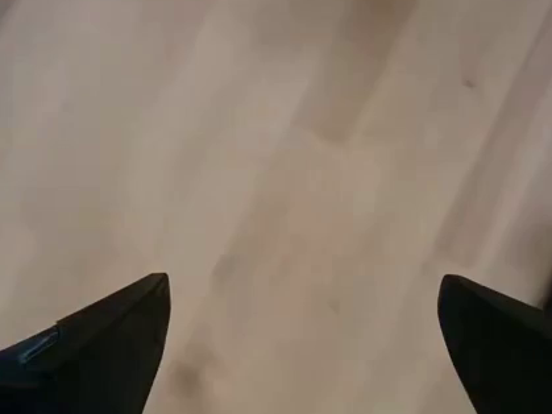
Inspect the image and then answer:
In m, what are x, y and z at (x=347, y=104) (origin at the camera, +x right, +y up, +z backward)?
(0.055, 0.080, -0.343)

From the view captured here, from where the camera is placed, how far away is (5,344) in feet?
1.06

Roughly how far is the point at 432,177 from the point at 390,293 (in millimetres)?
97

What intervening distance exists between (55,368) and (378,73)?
0.33 m

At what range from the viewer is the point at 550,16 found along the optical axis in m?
0.36

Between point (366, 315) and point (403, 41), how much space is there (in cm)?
21.9

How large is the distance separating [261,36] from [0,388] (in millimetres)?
332

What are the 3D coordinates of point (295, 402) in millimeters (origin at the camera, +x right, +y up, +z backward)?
(15, -154, -331)

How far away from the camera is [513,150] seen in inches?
13.78

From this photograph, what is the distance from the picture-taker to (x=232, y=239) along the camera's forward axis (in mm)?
335

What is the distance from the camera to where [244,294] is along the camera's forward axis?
13.12 inches

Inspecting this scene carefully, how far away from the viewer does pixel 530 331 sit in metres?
0.07

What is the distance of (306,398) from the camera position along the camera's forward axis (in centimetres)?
33.2

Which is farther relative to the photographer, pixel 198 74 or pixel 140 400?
pixel 198 74

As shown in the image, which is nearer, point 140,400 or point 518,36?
point 140,400

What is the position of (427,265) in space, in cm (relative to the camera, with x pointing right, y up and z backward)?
(11.9, -4.6, -34.1)

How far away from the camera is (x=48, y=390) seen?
56 millimetres

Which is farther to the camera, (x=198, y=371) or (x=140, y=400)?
(x=198, y=371)

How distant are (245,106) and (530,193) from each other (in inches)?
9.30

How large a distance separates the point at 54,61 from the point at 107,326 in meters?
0.33

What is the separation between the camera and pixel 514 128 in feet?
1.15
